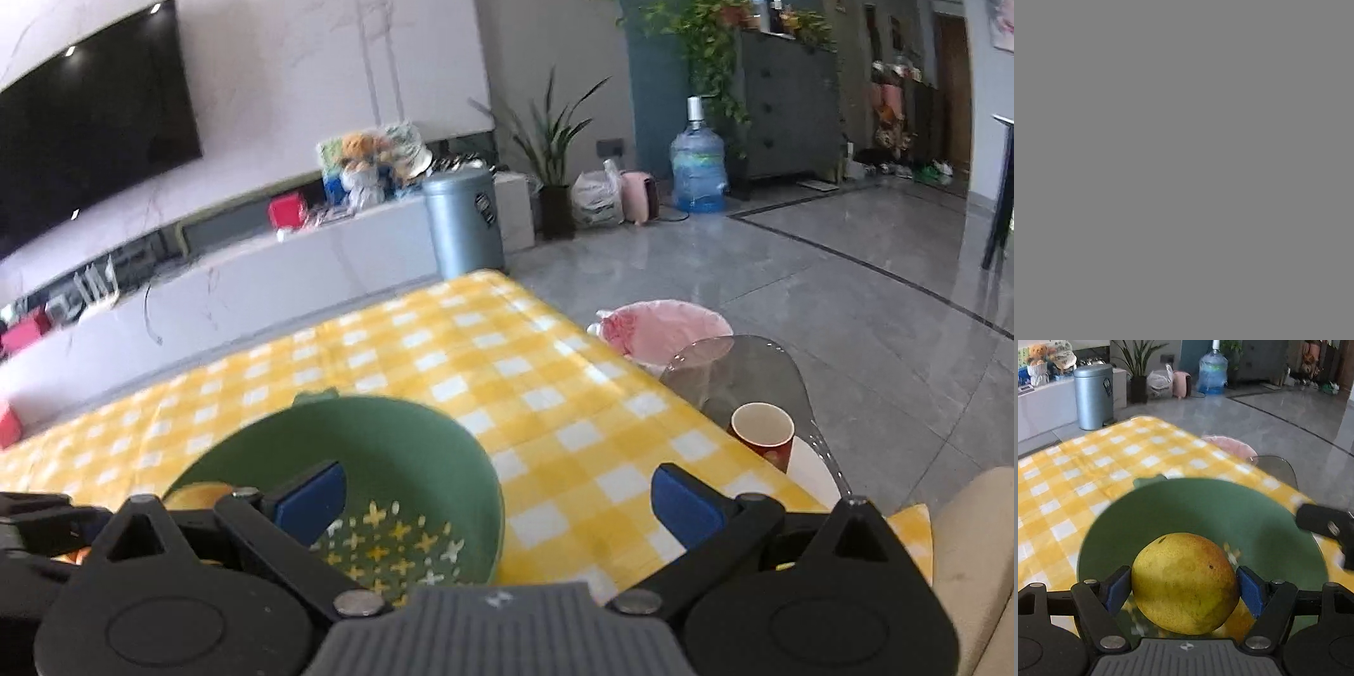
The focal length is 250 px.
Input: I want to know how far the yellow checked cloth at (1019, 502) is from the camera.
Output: 31.2 cm
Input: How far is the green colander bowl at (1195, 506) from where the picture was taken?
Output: 26.2 cm
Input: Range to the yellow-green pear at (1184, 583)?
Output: 11.5 cm
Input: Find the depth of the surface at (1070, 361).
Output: 135.7 cm
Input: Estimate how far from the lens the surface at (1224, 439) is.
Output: 90.2 cm
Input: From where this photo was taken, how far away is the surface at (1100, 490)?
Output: 34.7 cm
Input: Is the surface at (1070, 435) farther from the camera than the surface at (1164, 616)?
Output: yep
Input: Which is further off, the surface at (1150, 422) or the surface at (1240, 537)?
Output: the surface at (1150, 422)
